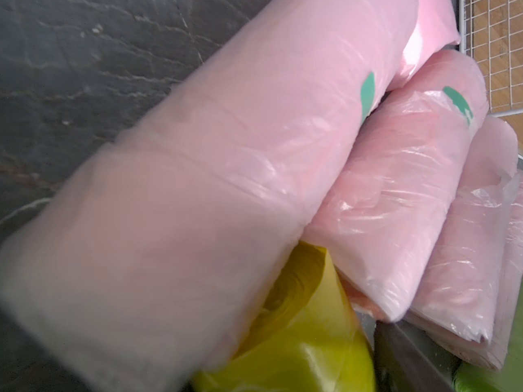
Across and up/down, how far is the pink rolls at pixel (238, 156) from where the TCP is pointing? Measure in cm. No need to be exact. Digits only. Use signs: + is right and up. [-1, 7]
